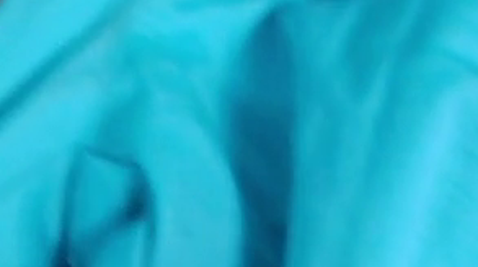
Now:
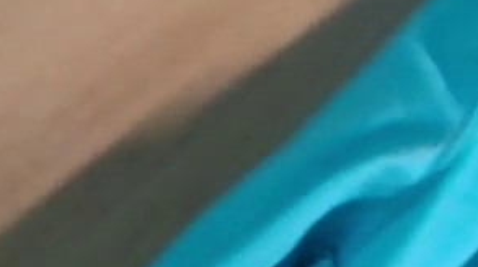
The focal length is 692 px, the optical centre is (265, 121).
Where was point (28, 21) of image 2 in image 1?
out of view
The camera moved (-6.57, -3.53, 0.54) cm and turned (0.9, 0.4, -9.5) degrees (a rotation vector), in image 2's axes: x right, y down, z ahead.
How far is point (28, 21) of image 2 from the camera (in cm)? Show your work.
Match in image 1: out of view, so can't triangulate
Estimated depth ≈ 14.9 cm
